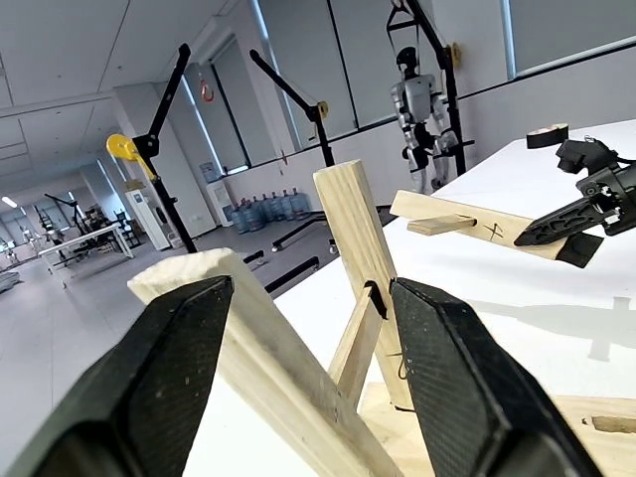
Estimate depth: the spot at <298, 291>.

60.2 cm

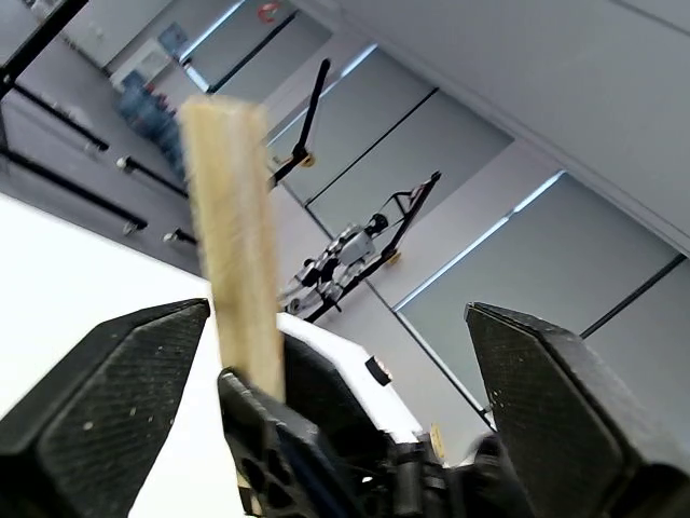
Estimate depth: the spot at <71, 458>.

5.0 cm

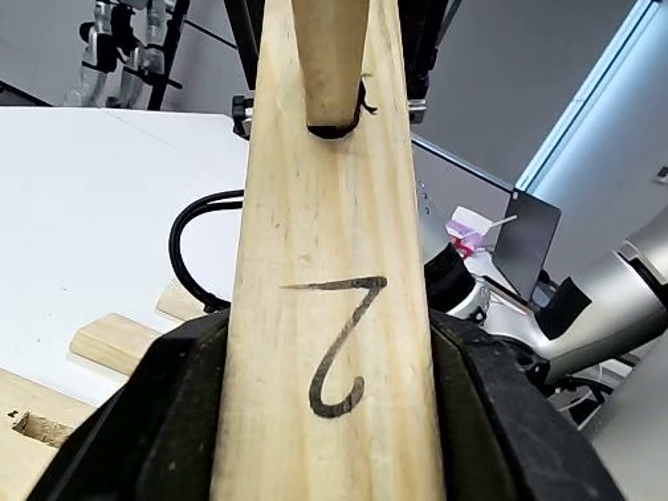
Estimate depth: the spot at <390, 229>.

9.2 cm

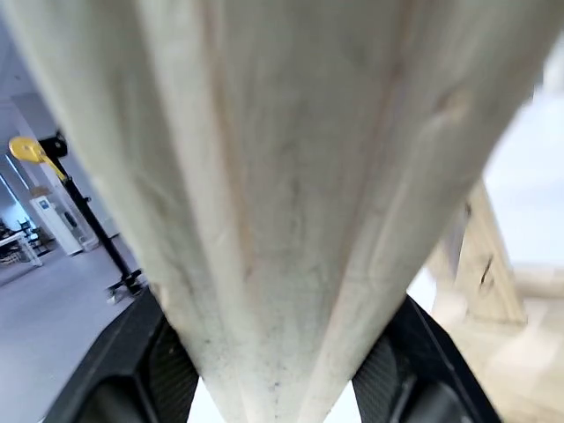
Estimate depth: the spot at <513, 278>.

20.7 cm

